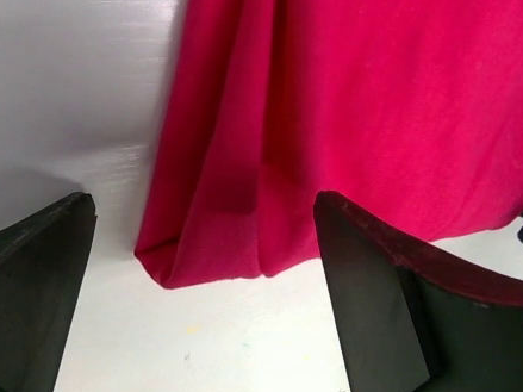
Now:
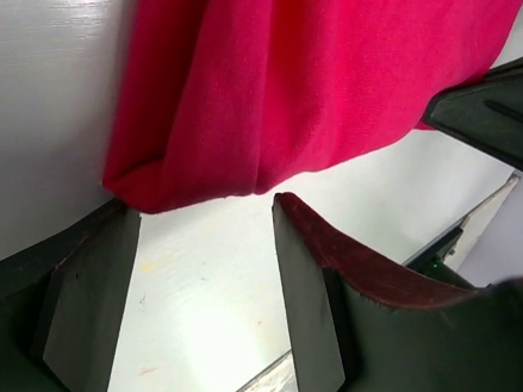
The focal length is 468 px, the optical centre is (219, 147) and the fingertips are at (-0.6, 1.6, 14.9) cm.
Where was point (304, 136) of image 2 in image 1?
[301, 234]
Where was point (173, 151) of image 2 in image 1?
[186, 235]
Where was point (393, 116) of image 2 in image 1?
[410, 219]
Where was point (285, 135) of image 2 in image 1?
[283, 232]
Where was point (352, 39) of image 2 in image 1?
[348, 155]
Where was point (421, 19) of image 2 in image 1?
[424, 138]
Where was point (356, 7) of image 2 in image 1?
[349, 129]
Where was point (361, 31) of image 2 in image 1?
[357, 148]
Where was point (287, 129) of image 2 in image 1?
[286, 227]
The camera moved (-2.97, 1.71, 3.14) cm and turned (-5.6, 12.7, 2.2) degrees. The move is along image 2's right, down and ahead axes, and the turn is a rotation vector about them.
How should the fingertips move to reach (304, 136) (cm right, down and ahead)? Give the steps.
In image 1: (301, 234)
Lens distortion: small
Corrected for the turn = (301, 234) rotated by (5.6, -12.7, -2.2) degrees = (198, 185)
Shift in x = 198 - 304 = -106 px
Pixels from centre = 198 - 219 = -21 px
Depth = (focal length * move right - pixels from centre * move ahead) / shift = (468 * (-2.97) - (-21) * 3.14) / (-106) = (-1389.96 - (-65.94)) / (-106) = -1324.02 / (-106) = 12.5 cm
Right of the camera = (x - centre x) * depth / focal length = (304 - 219) * 12.5 / 468 = 2.3 cm
Down from the camera = (y - centre y) * depth / focal length = (136 - 147) * 12.5 / 468 = -0.3 cm
Offset = (right, down, depth) - fingertips = (2.3, -0.3, 12.5) - (-0.6, 1.6, 14.9) = (2.9, -1.9, -2.4) cm
Would the fingertips close on that exact spot? no
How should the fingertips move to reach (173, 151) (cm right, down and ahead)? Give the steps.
In image 1: (186, 235)
Lens distortion: small
Corrected for the turn = (186, 235) rotated by (5.6, -12.7, -2.2) degrees = (82, 194)
Shift in x = 82 - 173 = -91 px
Pixels from centre = 82 - 219 = -137 px
Depth = (focal length * move right - pixels from centre * move ahead) / shift = (468 * (-2.97) - (-137) * 3.14) / (-91) = (-1389.96 - (-430.18)) / (-91) = -959.78 / (-91) = 10.5 cm
Right of the camera = (x - centre x) * depth / focal length = (173 - 219) * 10.5 / 468 = -1.0 cm
Down from the camera = (y - centre y) * depth / focal length = (151 - 147) * 10.5 / 468 = 0.1 cm
Offset = (right, down, depth) - fingertips = (-1.0, 0.1, 10.5) - (-0.6, 1.6, 14.9) = (-0.4, -1.5, -4.4) cm
Would the fingertips close on that exact spot? no
